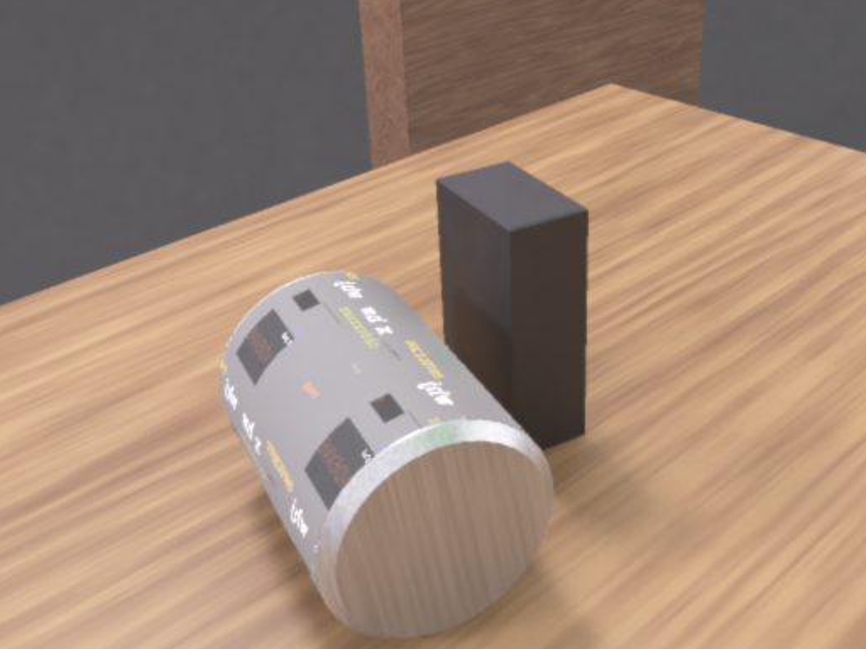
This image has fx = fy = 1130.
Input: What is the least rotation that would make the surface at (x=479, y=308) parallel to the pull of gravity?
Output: 0 deg
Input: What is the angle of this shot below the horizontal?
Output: 30 deg
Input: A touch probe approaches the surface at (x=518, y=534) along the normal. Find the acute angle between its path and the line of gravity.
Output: 90 deg
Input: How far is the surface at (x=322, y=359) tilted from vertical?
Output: 67 deg
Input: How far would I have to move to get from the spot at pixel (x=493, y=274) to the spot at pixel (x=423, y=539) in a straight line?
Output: 4 in
